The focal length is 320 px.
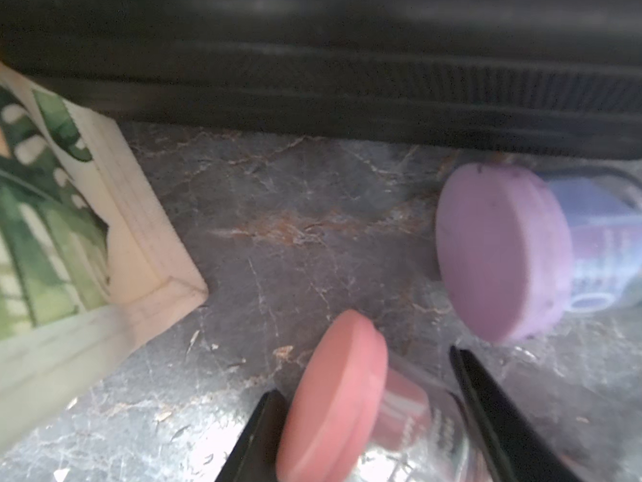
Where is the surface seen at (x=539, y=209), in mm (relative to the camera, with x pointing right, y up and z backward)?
(49, 7, -82)

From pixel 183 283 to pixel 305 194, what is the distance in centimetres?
4.5

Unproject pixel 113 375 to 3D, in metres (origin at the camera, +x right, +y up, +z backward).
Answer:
(-0.058, -0.035, -0.084)

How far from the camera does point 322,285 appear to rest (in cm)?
10.6

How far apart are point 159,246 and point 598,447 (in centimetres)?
15.1

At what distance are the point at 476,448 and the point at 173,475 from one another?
3.14 inches

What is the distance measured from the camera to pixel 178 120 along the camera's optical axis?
0.276 ft

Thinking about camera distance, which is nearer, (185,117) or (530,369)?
(185,117)

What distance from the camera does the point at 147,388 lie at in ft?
0.288

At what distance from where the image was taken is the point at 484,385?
8.4 cm

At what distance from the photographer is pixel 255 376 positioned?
99mm

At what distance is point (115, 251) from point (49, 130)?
0.031 m

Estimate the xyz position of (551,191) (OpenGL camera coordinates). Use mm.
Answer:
(53, 11, -85)

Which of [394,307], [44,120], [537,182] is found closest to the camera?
[44,120]

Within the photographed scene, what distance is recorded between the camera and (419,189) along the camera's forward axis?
0.117 m

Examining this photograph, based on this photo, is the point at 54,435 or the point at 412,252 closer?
the point at 54,435

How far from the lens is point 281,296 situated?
0.332ft

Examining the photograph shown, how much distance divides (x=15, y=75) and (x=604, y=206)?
13.5cm

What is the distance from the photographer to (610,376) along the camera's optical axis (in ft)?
0.414

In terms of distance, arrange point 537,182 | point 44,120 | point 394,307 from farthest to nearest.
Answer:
point 394,307 → point 537,182 → point 44,120

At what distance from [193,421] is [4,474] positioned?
0.161 ft

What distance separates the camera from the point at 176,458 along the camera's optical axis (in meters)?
0.092

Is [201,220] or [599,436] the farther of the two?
[599,436]
